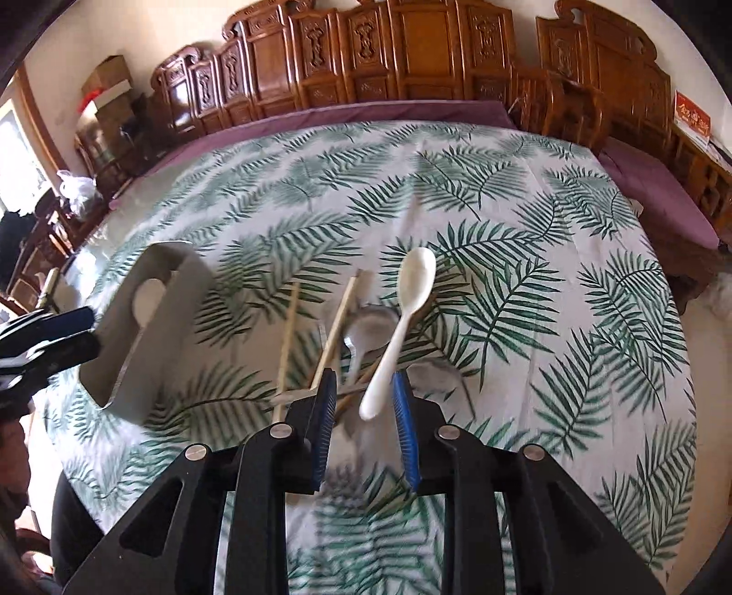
What depth does the camera see pixel x=428, y=346 at?
1. 46.8 centimetres
2. 21.5 centimetres
=> 2
What's the as-the-crow-flies distance from pixel x=150, y=228 to pixel x=409, y=197?
1. 50.4 centimetres
2. 26.3 centimetres
=> 1
checking depth order, pixel x=341, y=111 or pixel x=150, y=228 nearer the camera?
1. pixel x=150, y=228
2. pixel x=341, y=111
=> 1
From pixel x=414, y=181, how far is pixel x=472, y=398?
1. 61.3 centimetres
2. 90.7 centimetres
3. 28.0 centimetres
4. 41.4 centimetres
=> 3
